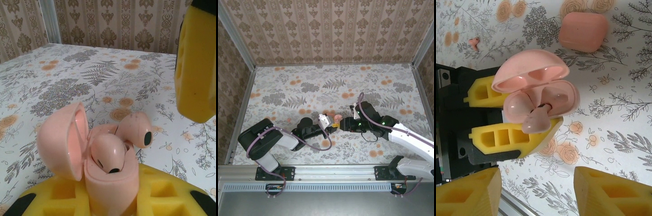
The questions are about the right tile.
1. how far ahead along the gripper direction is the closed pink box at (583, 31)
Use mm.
158 mm
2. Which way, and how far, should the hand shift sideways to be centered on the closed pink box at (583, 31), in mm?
right by 58 mm
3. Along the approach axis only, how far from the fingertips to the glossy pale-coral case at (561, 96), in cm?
3 cm
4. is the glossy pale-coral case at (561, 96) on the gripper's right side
yes
